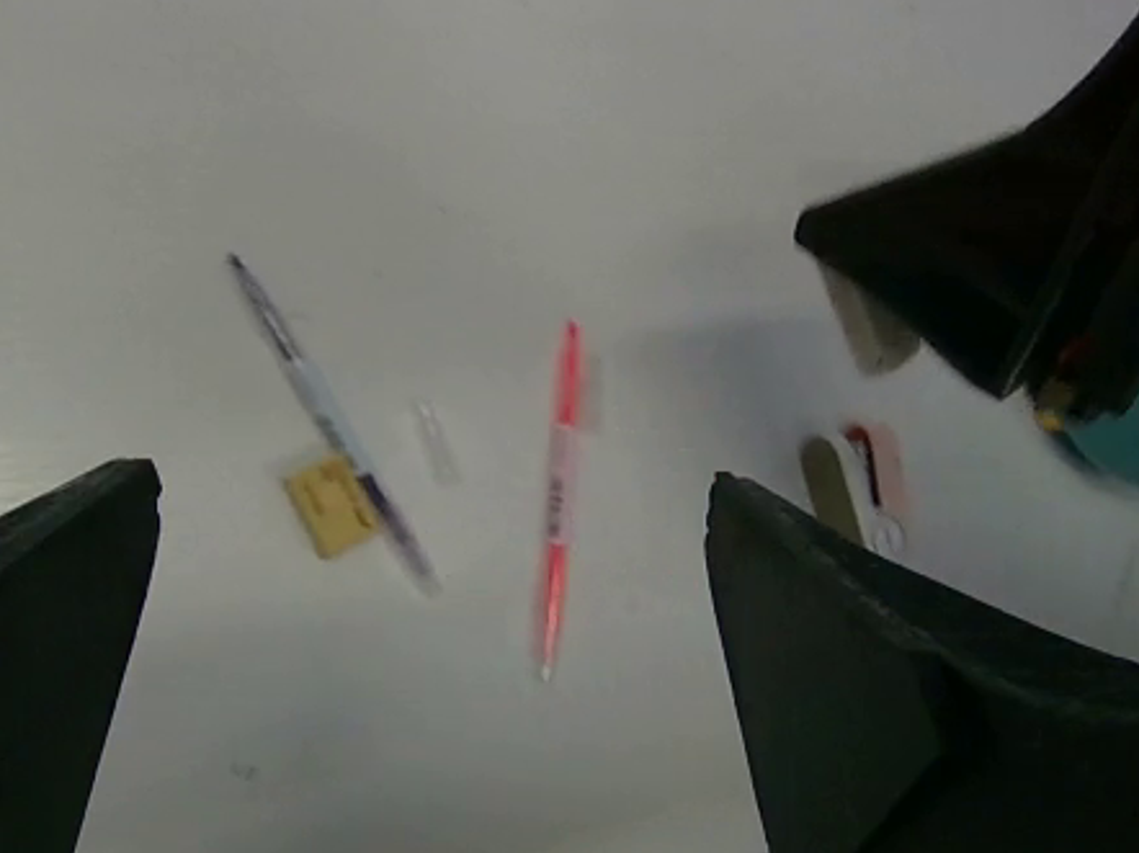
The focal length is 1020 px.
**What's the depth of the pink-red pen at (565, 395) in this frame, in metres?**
Around 0.416 metres.

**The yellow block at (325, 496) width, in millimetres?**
Around 23 millimetres.

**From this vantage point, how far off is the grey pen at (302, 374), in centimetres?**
Around 36.8 centimetres.

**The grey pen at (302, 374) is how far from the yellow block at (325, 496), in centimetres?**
Around 4.6 centimetres.

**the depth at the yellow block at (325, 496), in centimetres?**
Around 35.4 centimetres.

